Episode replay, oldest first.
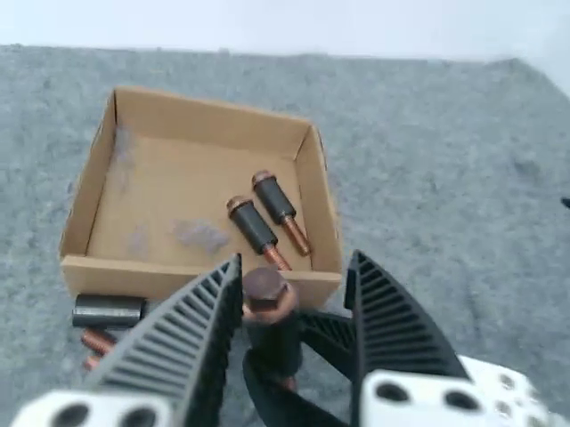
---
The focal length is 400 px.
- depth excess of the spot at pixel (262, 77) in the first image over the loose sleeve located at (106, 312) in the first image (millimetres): 221
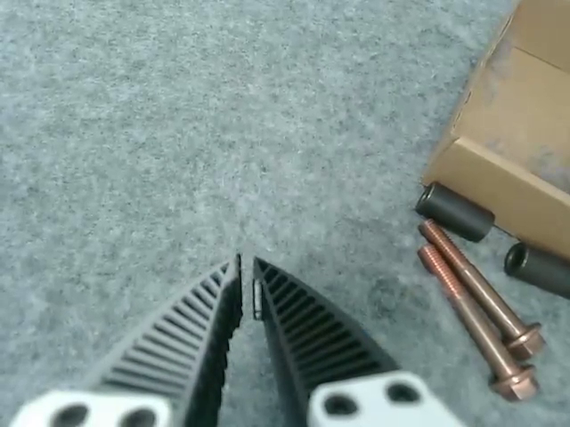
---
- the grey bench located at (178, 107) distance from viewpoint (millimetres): 212
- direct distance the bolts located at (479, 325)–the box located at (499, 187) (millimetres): 60
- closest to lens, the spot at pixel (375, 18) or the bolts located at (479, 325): bolts located at (479, 325)
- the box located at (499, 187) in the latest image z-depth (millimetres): 176
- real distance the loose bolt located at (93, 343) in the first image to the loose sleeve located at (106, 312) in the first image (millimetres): 17
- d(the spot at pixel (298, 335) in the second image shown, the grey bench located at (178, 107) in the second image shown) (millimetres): 156
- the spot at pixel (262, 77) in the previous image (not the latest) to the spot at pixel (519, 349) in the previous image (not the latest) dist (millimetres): 355
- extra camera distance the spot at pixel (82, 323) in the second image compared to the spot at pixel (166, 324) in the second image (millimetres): 63
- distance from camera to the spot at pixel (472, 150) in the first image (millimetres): 455
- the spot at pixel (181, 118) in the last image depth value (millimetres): 210
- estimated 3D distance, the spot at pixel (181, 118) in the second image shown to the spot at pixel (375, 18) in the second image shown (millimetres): 141
